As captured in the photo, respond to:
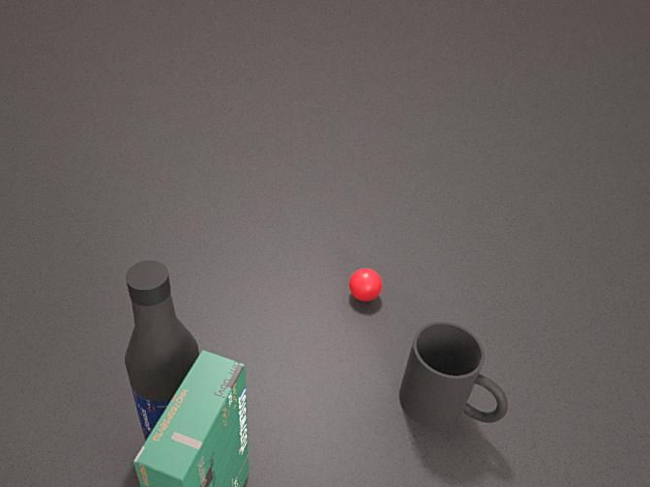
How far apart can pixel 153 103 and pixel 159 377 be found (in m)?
0.717

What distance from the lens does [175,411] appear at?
0.398m

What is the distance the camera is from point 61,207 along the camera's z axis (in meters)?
0.813

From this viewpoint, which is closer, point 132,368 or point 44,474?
point 132,368

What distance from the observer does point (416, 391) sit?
22.76 inches

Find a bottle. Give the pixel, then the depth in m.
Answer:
(156,343), 0.438 m

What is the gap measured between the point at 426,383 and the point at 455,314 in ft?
0.578

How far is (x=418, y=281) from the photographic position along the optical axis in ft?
2.479

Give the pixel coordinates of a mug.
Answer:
(444, 392)

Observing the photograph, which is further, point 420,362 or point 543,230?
point 543,230

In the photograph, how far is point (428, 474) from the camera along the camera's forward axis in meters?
0.563

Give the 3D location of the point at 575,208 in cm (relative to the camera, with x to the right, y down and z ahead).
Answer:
(37.4, -5.3, 89.6)

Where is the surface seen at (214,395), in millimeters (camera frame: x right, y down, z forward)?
(-78, 108, 410)

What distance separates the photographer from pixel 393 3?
4.888 feet

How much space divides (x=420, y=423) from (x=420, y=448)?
27 millimetres

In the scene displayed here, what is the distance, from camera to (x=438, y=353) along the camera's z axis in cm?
62.1

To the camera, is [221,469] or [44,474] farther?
[44,474]

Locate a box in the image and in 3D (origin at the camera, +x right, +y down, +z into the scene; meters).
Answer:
[200, 430], at (-0.084, 0.126, 0.389)

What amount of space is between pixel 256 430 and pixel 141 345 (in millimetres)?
192

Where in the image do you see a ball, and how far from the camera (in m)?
[366,284], 0.696 m

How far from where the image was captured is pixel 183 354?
0.456m
